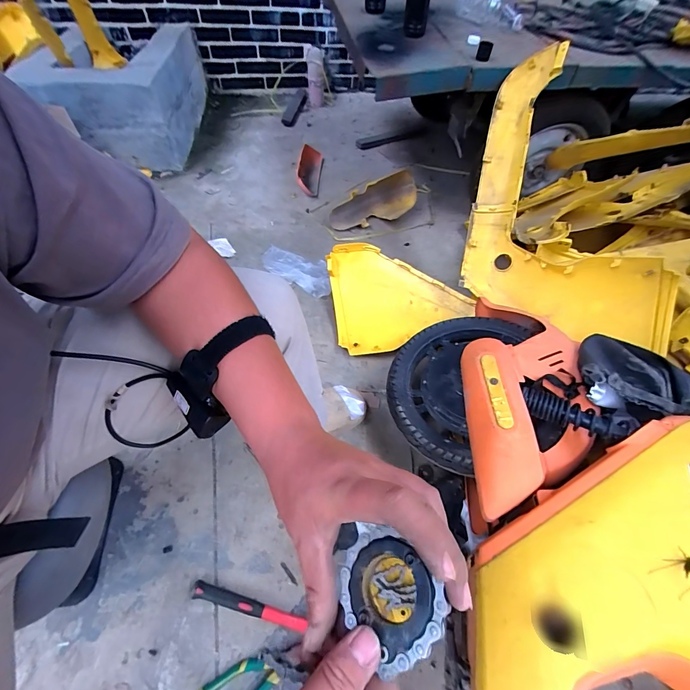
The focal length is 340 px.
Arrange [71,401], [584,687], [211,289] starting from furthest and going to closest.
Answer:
1. [584,687]
2. [71,401]
3. [211,289]

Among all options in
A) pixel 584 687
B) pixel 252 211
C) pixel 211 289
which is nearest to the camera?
pixel 211 289

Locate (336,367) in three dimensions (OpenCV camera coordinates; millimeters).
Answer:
(-22, 62, 956)

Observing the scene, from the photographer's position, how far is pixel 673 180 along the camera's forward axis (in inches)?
42.29

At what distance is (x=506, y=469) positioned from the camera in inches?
22.12

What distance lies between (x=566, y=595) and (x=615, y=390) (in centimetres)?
33.1

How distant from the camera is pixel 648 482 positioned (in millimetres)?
482

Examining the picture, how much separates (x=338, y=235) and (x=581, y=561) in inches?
43.84

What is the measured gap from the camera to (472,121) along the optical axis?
4.386ft

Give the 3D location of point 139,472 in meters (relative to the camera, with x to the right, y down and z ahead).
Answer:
(-0.462, 0.286, 0.774)

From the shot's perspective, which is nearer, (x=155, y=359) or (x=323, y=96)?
(x=155, y=359)

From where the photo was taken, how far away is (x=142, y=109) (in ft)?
4.211

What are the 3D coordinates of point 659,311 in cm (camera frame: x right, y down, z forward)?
(65.1, -7.0, 71.3)

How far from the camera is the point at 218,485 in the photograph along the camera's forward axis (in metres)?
0.767

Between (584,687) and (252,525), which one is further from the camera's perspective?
(252,525)

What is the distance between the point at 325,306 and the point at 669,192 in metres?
1.075

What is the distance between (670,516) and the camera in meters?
0.455

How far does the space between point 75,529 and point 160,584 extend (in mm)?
390

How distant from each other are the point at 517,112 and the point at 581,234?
1.323ft

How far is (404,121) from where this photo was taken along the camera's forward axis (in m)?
1.745

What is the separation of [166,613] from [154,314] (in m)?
0.638

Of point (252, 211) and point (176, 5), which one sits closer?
point (252, 211)

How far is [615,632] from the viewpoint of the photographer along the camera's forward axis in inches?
16.20
